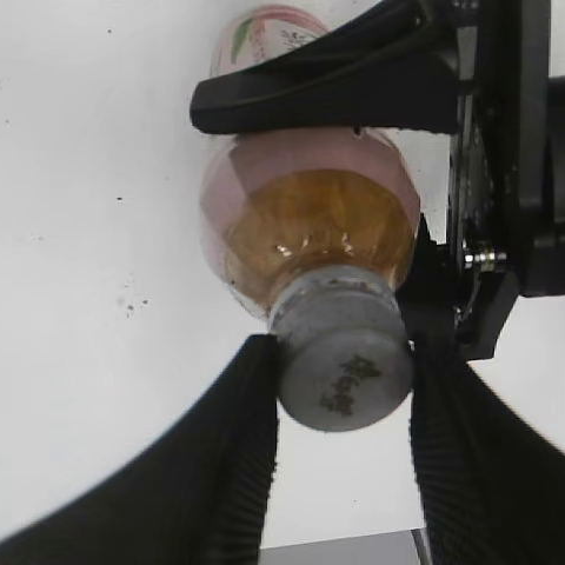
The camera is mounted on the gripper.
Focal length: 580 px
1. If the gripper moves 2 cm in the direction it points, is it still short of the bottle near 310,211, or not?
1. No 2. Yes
2
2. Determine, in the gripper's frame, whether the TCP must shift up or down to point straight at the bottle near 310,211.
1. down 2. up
2
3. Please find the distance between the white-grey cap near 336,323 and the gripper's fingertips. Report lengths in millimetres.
17 mm.
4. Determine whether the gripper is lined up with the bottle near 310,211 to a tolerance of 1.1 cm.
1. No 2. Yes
1
